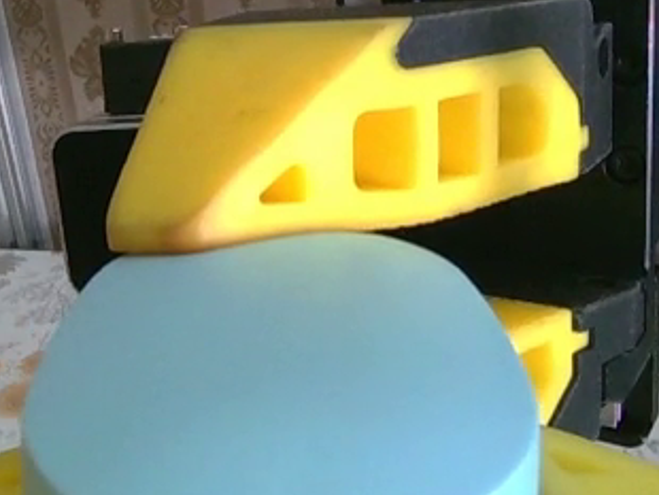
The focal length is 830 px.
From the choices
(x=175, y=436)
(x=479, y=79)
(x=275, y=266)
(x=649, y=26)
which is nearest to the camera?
(x=175, y=436)

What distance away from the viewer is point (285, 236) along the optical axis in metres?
0.091

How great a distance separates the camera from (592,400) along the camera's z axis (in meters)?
0.135

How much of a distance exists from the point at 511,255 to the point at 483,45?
0.194 ft

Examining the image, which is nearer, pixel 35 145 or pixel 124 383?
pixel 124 383

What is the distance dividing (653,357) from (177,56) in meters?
0.103

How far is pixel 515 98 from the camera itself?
4.38 inches

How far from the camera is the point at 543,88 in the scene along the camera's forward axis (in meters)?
0.111

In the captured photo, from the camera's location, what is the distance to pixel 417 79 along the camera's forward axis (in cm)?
9.7

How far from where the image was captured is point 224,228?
86mm

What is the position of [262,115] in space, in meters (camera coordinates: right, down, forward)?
(-0.007, -0.015, 0.090)

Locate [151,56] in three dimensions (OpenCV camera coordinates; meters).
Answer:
(-0.041, -0.044, 0.184)

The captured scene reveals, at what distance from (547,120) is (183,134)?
0.050 m

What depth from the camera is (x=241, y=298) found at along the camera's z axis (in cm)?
7.7

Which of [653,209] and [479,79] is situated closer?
[479,79]

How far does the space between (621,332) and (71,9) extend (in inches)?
26.49

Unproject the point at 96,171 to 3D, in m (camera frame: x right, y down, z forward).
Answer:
(-0.052, -0.017, 0.180)

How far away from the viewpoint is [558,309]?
12.8 centimetres

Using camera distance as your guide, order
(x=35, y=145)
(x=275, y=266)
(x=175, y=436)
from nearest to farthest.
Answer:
1. (x=175, y=436)
2. (x=275, y=266)
3. (x=35, y=145)

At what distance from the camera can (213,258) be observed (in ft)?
0.277

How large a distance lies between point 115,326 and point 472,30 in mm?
57

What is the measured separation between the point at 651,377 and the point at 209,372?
11.6cm

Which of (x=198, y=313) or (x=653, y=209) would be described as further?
(x=653, y=209)
